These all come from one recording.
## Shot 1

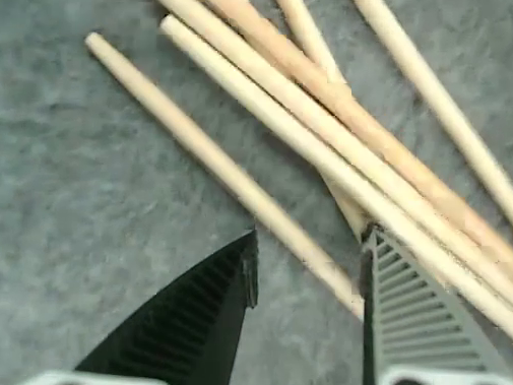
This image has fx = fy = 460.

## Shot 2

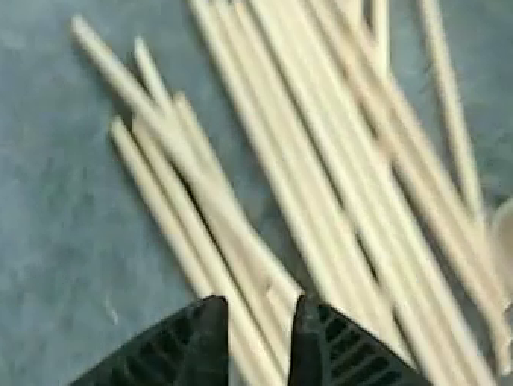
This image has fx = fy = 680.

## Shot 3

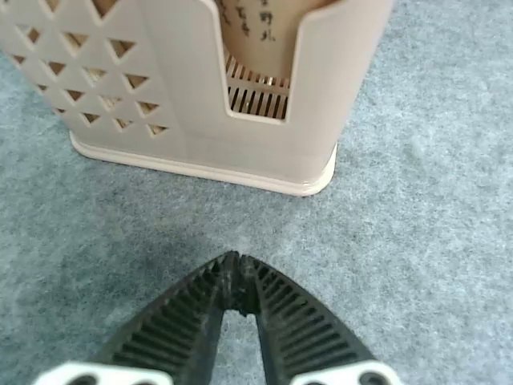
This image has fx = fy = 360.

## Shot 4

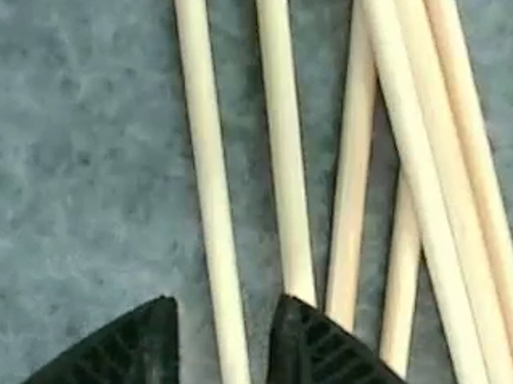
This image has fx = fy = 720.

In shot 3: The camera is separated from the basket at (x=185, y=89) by 13.2 centimetres.
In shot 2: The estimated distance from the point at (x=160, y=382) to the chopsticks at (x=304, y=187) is 12.8 centimetres.
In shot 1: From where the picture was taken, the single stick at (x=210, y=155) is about 11.8 centimetres away.
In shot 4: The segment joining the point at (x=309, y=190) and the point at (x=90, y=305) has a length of 4.9 centimetres.
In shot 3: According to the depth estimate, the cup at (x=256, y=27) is 10.9 centimetres from the camera.
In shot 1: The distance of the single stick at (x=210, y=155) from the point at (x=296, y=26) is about 4.0 centimetres.
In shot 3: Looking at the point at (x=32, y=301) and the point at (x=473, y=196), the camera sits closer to the point at (x=32, y=301).
